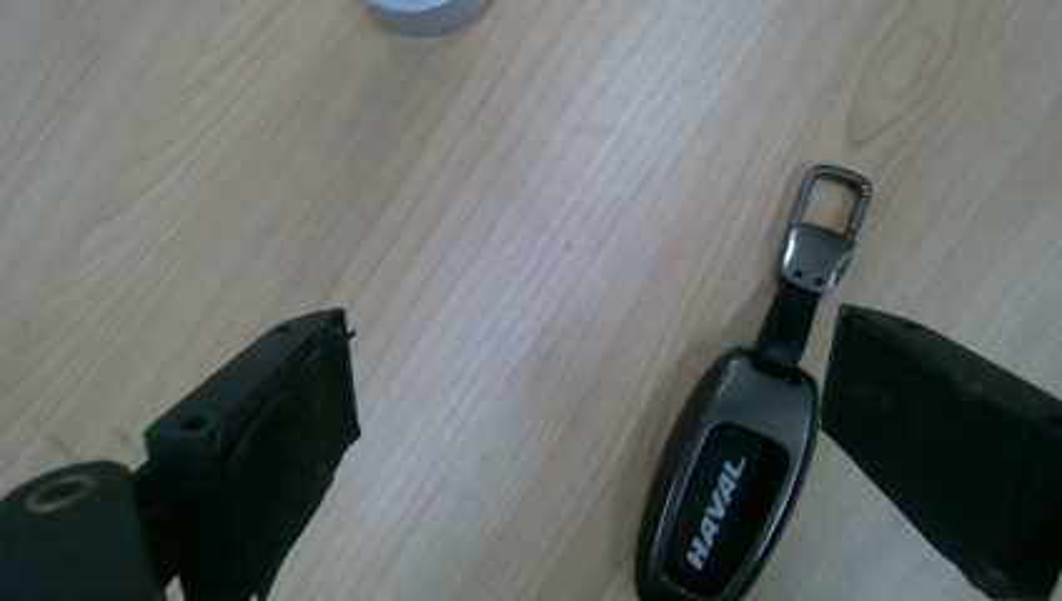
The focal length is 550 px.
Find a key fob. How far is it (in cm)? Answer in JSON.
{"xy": [732, 469], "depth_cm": 16.4}
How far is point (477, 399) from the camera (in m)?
0.19
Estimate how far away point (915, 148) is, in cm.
17.7
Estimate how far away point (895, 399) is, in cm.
8.0
